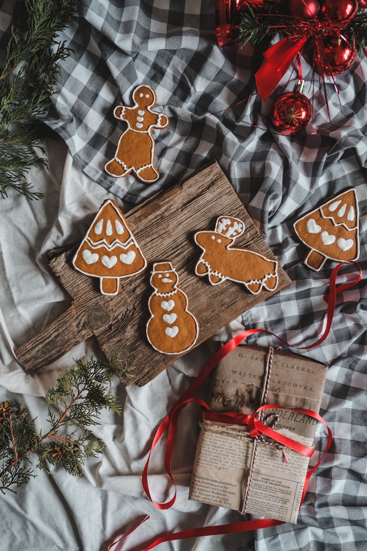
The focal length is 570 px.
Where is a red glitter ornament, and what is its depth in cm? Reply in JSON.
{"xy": [291, 111], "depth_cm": 71.8}
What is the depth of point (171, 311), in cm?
73.9
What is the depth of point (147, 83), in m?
0.749
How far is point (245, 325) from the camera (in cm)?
77.6
